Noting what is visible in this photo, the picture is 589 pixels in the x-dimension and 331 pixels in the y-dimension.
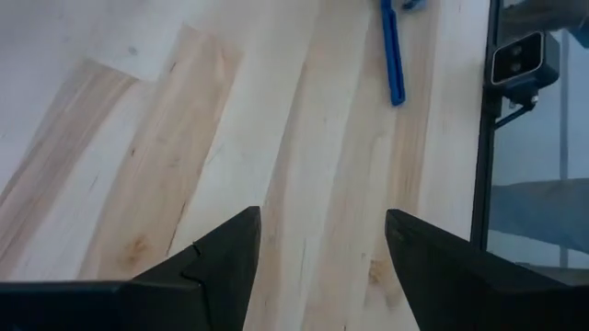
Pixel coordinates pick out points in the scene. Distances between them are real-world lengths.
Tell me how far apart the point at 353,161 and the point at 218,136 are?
0.103 meters

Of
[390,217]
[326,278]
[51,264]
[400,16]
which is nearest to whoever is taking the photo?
[390,217]

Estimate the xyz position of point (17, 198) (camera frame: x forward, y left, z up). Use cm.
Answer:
(15.2, 14.4, -1.5)

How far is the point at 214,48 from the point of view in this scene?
0.203m

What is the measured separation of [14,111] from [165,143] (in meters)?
0.075

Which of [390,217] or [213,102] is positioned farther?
[213,102]

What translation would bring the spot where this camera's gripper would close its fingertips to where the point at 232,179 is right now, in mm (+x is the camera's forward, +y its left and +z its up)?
(85, 52, 12)

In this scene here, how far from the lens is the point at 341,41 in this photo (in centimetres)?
24.4

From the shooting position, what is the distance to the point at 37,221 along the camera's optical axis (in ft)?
0.503

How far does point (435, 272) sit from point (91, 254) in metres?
0.170

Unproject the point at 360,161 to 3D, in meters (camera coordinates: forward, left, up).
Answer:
(0.233, -0.049, 0.006)

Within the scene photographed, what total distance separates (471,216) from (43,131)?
0.325 m

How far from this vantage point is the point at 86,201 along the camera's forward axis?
0.535 feet

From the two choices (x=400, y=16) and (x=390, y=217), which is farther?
(x=400, y=16)

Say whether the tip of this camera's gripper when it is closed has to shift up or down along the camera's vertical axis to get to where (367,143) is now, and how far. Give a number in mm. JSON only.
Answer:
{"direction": "up", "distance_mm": 39}

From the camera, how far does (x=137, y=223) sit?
171 mm

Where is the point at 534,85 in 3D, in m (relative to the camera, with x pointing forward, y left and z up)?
(0.266, -0.214, 0.075)

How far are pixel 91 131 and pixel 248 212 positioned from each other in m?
0.128

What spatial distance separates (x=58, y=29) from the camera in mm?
170

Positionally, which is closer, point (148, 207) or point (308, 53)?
point (148, 207)

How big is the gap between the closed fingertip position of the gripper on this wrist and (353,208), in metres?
0.121

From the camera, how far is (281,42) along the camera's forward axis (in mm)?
223

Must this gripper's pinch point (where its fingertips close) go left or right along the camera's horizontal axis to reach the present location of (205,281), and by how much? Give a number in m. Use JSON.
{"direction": "left", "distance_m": 0.028}

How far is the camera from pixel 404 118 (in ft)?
0.841

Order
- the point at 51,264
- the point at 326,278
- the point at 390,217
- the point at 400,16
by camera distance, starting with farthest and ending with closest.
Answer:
the point at 400,16 → the point at 326,278 → the point at 51,264 → the point at 390,217

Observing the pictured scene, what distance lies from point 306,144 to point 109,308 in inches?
7.41

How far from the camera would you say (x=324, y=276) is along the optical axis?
20.8cm
